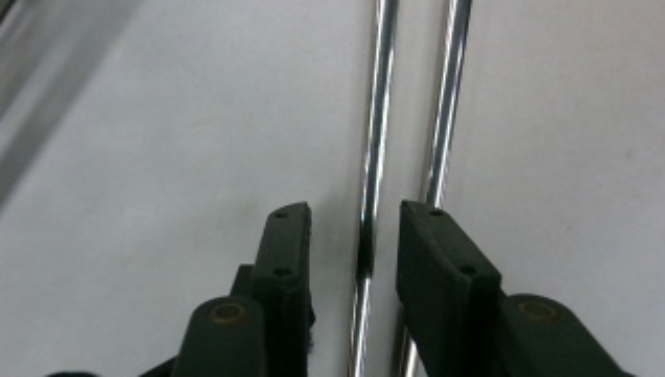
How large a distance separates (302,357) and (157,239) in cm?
6.5

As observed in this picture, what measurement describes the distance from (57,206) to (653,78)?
0.543ft

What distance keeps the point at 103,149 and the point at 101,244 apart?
25 mm

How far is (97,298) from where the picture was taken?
0.118m

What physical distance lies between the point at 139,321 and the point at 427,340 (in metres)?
0.079

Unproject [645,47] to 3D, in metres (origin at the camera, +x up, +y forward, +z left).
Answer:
(0.039, 0.128, -0.086)

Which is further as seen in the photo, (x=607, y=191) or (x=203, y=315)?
(x=607, y=191)

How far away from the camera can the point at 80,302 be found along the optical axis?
11.7cm

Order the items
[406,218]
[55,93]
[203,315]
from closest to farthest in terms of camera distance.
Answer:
[203,315], [406,218], [55,93]

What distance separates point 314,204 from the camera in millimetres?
122

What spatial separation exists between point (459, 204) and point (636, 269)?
5.4 centimetres

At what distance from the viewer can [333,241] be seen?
4.82 inches

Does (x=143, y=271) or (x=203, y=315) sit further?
(x=143, y=271)

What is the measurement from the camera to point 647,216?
12.9 centimetres

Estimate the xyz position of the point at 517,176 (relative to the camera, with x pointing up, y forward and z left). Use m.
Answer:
(0.003, 0.126, -0.051)

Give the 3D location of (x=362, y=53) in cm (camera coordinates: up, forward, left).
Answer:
(3.6, 12.3, -0.8)

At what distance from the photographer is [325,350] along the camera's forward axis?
0.122m

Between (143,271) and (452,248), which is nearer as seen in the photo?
(452,248)

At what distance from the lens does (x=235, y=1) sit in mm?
121

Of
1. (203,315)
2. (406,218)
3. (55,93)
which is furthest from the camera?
(55,93)

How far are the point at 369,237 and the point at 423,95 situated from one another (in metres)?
0.041

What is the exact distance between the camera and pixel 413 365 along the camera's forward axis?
124 millimetres

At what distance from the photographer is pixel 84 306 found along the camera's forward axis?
0.117 metres
